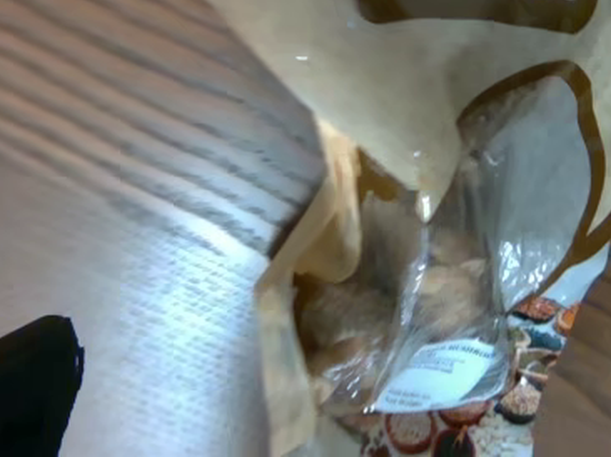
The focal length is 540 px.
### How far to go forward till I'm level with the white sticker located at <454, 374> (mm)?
63 millimetres

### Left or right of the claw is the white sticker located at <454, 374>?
right

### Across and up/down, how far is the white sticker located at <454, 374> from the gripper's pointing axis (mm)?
right by 41 millimetres, down by 77 millimetres

